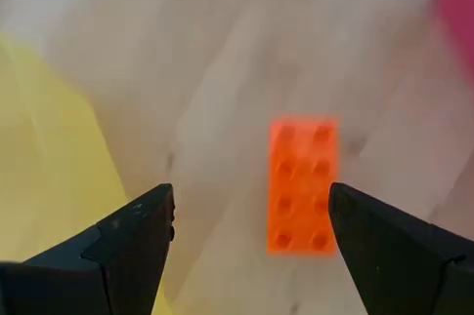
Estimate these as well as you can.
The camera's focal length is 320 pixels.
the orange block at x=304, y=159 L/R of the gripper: Right.
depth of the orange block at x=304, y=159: 14.5 cm.
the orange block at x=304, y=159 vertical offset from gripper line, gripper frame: Up 0.1 cm.
